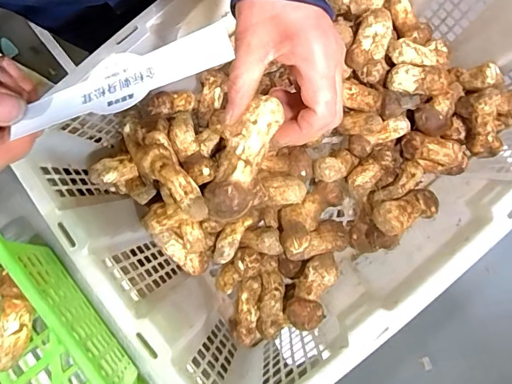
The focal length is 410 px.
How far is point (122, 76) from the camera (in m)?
0.214
